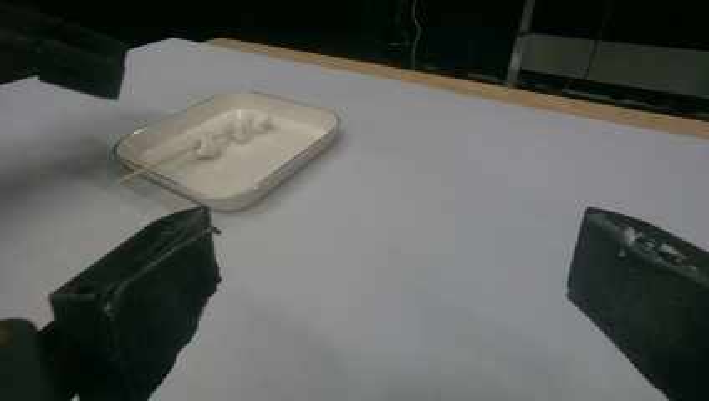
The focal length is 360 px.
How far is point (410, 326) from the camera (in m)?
0.182
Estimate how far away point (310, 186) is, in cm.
27.8
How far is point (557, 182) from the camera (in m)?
0.275
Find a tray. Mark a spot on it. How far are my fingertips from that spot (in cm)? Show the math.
Where the fingertips would meet: pixel (382, 221), depth: about 11.2 cm
Tray: pixel (326, 126), depth: about 33.9 cm
Ahead = object depth - fingertip depth = 33.9 - 11.2 = 22.7 cm
Right of the fingertips: about -3.4 cm
Down from the fingertips: about -7.5 cm
Total distance = sqrt(ahead^2 + right^2 + down^2) = sqrt(22.7^2 + (-3.4)^2 + (-7.5)^2) = 24.1 cm
